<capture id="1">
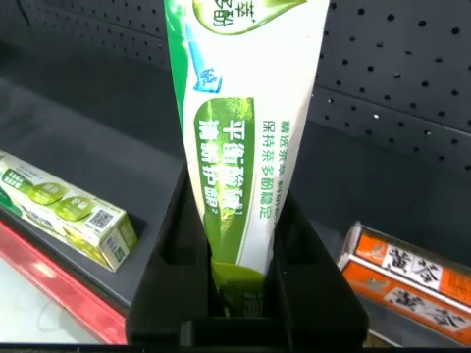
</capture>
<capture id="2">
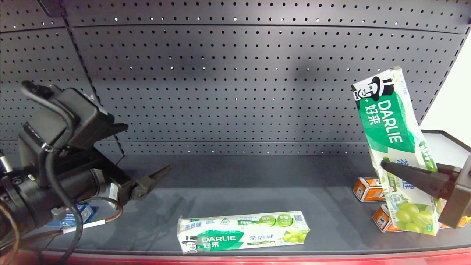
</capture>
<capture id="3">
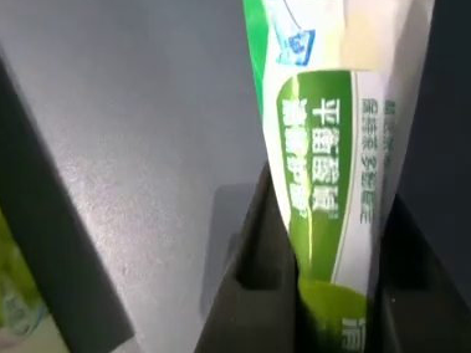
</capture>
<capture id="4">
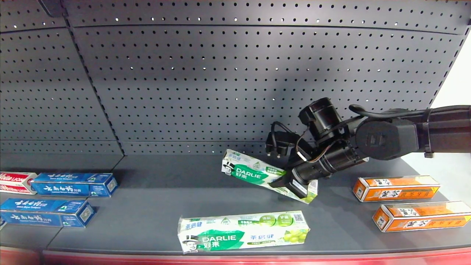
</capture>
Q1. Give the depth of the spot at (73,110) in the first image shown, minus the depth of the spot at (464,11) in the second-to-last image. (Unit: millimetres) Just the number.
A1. 279

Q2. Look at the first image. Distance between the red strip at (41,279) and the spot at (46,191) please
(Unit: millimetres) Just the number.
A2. 108

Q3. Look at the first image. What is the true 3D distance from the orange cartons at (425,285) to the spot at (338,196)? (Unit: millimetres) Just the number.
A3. 128

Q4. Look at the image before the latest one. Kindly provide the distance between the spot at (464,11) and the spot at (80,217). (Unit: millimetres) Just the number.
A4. 176

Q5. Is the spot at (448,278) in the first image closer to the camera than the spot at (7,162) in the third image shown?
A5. No

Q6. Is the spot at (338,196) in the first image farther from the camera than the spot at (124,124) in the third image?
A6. Yes

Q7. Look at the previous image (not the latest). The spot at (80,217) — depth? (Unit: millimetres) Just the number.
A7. 154

